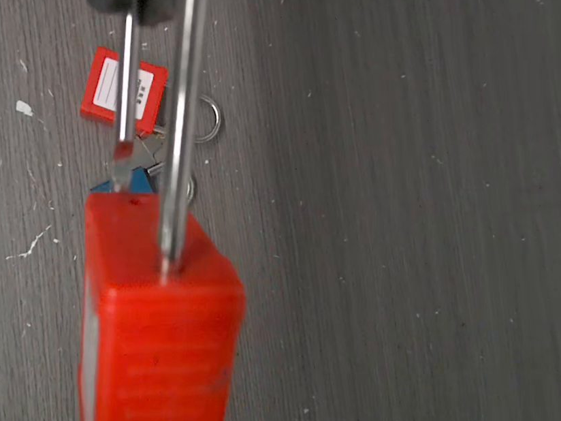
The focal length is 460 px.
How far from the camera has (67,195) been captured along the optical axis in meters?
0.256

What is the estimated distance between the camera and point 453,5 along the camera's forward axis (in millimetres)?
377

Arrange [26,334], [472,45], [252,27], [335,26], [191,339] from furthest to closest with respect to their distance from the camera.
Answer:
[472,45] > [335,26] > [252,27] > [26,334] > [191,339]

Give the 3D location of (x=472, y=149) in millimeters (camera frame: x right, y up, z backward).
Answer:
(126, 41, -381)

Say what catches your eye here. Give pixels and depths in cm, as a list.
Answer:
- red padlock (158, 376): 6.2 cm

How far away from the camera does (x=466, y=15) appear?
0.381 m

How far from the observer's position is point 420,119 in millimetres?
363

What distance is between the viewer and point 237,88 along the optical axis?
305mm

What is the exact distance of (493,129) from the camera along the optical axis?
0.389 meters

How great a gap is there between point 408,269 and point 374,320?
41 millimetres

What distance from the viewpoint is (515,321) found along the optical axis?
394 millimetres

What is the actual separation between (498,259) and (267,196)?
17.6cm

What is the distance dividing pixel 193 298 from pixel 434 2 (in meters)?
0.362

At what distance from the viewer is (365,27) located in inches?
13.63

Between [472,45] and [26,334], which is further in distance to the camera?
[472,45]

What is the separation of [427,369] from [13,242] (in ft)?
0.945

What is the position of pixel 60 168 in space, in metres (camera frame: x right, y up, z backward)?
(-0.133, 0.023, -0.254)
